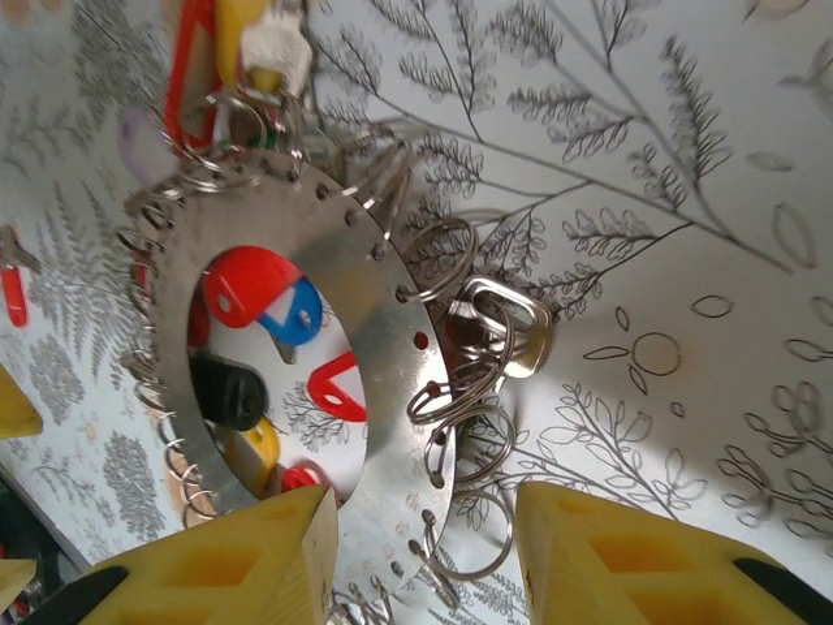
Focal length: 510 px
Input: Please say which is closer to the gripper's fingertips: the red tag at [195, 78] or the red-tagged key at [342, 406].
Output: red-tagged key
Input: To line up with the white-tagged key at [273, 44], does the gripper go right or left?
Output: left
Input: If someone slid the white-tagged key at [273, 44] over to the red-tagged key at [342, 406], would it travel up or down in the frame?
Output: down
